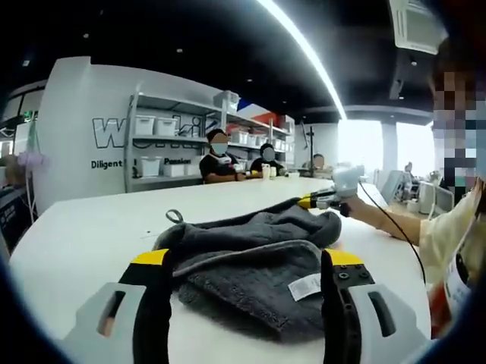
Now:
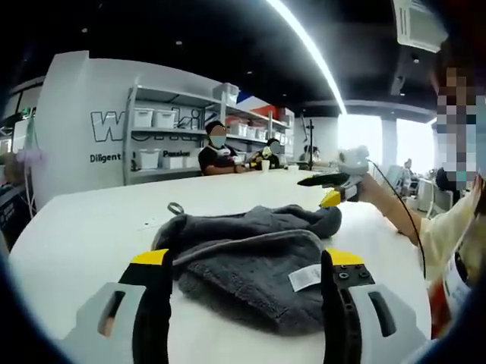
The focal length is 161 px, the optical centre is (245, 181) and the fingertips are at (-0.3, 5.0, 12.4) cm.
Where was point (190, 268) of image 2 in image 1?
[190, 279]
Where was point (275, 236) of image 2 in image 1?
[274, 247]
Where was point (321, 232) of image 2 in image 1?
[320, 241]
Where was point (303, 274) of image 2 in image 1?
[303, 284]
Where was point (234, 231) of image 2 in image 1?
[233, 242]
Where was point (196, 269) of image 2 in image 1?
[196, 281]
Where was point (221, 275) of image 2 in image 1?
[221, 287]
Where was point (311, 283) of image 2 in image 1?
[310, 292]
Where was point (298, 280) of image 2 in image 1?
[297, 290]
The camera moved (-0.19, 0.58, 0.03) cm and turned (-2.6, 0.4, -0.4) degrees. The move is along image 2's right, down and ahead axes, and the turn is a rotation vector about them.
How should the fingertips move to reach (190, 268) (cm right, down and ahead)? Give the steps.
Same point in image 1: (190, 279)
Lens distortion: too large to triangulate
Depth by eye ≈ 16.1 cm
Right of the camera ≈ -6.4 cm
Down from the camera ≈ 10.1 cm
From the fingertips = (right, down, depth) − fingertips = (-6.4, 10.1, 16.1) − (-0.3, 5.0, 12.4) = (-6.1, 5.1, 3.7) cm
Between the fingers? no
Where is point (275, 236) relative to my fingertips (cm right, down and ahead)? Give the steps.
Same point in image 1: (274, 247)
Lens distortion: small
Corrected for the turn = (274, 247) rotated by (2.6, -0.4, 0.4) degrees = (272, 239)
Parallax in x = 272 − 275 = -3 px, too small to triangulate
Depth by eye ≈ 19.9 cm
Right of the camera ≈ 3.9 cm
Down from the camera ≈ 7.1 cm
From the fingertips = (right, down, depth) − fingertips = (3.9, 7.1, 19.9) − (-0.3, 5.0, 12.4) = (4.2, 2.1, 7.5) cm
Between the fingers? no
